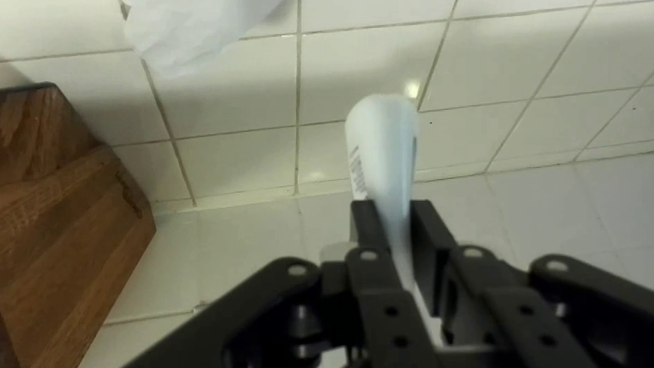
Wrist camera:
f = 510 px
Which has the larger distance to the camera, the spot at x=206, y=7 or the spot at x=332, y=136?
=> the spot at x=332, y=136
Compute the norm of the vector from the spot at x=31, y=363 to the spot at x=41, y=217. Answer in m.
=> 0.083 meters
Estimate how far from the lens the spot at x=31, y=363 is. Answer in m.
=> 0.262 meters
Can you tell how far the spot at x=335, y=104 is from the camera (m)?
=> 0.438 meters
